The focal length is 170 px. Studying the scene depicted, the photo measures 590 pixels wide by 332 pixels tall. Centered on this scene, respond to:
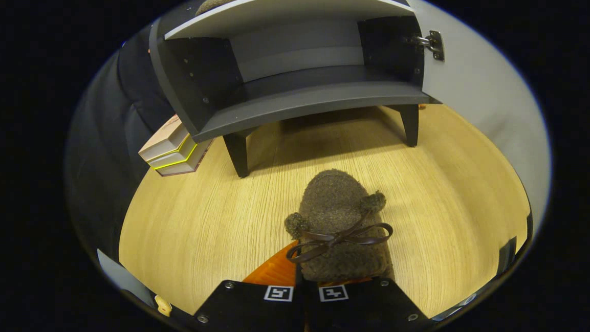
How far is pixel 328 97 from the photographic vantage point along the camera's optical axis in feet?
0.595

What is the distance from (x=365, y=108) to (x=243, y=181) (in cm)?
34.7

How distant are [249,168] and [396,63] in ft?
1.208

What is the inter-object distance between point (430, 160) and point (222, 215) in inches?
13.76

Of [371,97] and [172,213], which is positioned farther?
[172,213]

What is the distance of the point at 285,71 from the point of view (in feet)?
1.235

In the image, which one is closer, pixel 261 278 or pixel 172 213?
pixel 261 278

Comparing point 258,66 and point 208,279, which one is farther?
point 258,66

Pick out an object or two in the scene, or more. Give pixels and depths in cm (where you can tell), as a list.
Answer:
- shoe cabinet (300, 96): 20.0 cm
- wooden counter (193, 224): 23.0 cm
- cabinet door (479, 101)
- brown fleece slipper (339, 224)

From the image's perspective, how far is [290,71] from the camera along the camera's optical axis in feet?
1.244

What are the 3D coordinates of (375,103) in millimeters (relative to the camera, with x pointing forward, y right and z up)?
(171, 94, 87)

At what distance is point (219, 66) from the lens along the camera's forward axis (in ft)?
0.820

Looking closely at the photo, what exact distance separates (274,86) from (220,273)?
13.84 inches

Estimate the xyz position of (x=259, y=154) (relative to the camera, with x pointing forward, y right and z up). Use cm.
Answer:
(32.1, -6.9, 2.6)

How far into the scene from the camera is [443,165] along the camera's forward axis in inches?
7.62

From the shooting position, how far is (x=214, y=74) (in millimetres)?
232

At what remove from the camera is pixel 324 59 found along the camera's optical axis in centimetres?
35.3

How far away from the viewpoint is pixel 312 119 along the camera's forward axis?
38.0 centimetres
